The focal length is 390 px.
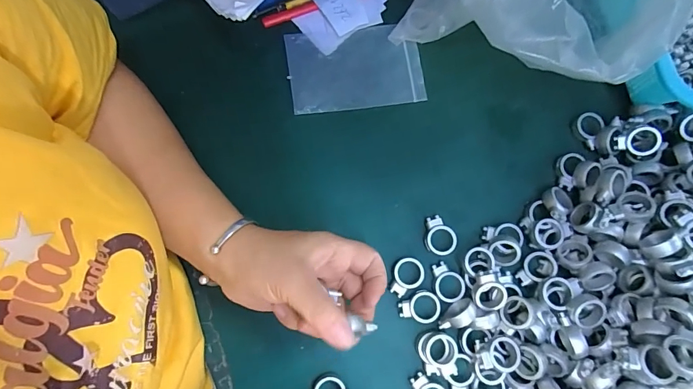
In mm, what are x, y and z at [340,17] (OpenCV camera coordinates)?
(-5, -166, 363)

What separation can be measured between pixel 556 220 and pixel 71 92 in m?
0.365

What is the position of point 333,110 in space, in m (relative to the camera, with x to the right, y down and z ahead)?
(-0.012, -0.079, 0.361)

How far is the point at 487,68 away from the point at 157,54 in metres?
0.308

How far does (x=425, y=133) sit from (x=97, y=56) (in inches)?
10.30

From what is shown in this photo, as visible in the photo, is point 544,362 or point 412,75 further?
point 412,75

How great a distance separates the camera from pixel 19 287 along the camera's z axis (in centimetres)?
17.8

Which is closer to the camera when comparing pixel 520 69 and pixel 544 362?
pixel 544 362

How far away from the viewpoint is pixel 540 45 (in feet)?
0.874

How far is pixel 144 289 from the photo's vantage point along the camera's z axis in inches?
9.34

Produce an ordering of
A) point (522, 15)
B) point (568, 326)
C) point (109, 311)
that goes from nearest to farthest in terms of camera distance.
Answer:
point (109, 311) → point (522, 15) → point (568, 326)

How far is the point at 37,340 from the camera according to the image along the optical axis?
187 mm

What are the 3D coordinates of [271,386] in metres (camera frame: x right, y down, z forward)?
(-0.061, 0.156, 0.315)

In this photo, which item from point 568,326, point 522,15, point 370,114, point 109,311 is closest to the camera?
point 109,311

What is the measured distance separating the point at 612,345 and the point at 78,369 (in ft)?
1.140

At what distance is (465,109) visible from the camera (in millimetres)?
363

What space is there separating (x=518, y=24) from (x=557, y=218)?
16.5cm

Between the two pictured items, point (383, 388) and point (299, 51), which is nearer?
point (383, 388)

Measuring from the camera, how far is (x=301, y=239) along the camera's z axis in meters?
0.269

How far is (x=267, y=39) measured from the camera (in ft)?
1.204

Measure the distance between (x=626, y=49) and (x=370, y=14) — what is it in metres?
0.210

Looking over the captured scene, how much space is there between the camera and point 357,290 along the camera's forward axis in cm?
28.8

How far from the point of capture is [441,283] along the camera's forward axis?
0.328m
